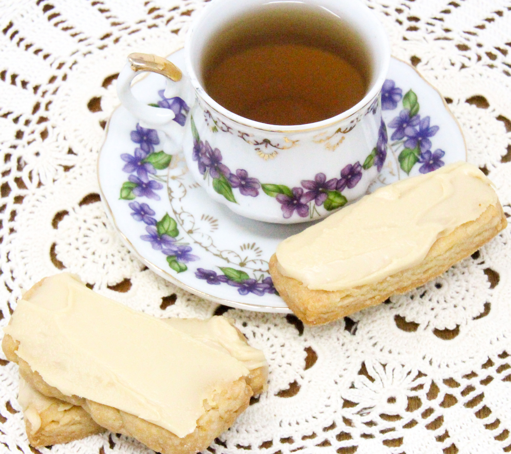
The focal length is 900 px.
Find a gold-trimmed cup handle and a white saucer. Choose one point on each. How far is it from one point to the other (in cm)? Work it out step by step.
Gold-trimmed cup handle: pixel (153, 112), depth ≈ 33.0 cm
White saucer: pixel (225, 231), depth ≈ 33.7 cm
Offset across the image ≈ 5.1 cm
Depth offset = 33.7 − 33.0 = 0.7 cm
Distance = √(offset across the image² + depth offset²) = √(5.1² + 0.7²) = 5.1 cm
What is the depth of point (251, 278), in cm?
32.4
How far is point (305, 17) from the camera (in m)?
0.332
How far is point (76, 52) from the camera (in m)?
0.381
